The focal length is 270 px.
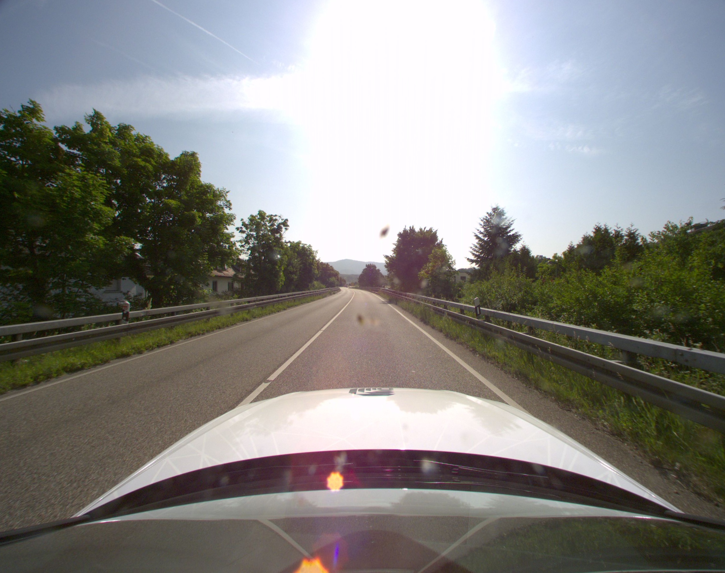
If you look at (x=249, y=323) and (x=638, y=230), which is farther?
(x=638, y=230)

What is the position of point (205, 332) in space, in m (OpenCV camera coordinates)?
(-5.59, 1.61, 9.34)

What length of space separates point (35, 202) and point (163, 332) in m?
4.95

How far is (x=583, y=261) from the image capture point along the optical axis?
19668 mm

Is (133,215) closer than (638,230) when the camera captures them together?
Yes

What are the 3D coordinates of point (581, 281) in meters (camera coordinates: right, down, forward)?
(4.87, -0.08, 6.17)

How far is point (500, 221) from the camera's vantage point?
1624 inches

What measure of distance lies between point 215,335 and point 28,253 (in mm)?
5686

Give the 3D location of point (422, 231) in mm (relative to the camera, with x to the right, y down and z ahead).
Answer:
(5708, -5487, 28316)

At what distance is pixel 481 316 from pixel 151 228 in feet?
44.8

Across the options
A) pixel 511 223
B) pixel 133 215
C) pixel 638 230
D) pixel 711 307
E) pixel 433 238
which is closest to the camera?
pixel 711 307

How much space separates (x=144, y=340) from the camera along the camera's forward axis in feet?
22.9

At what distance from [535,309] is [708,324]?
308 centimetres

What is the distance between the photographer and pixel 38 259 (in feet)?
24.5

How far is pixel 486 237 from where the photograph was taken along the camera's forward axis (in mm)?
42500

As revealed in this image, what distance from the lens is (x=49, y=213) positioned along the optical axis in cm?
701

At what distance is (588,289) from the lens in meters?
5.79

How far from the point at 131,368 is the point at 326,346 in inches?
154

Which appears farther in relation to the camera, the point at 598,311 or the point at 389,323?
the point at 389,323

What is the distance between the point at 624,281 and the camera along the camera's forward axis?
5802 millimetres

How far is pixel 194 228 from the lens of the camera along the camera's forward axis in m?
12.3

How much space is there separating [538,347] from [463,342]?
8.76 feet

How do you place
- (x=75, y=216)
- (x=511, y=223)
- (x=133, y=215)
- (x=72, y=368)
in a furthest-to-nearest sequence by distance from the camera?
(x=511, y=223) > (x=133, y=215) > (x=75, y=216) > (x=72, y=368)
